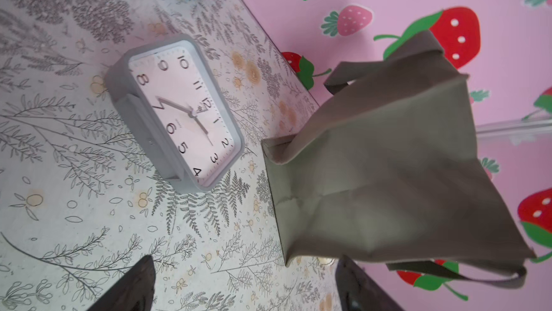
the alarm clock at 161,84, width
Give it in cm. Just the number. 11.0
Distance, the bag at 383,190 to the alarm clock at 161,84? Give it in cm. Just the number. 30.9
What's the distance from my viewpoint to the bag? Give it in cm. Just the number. 29.4
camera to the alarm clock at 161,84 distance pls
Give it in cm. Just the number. 21.9
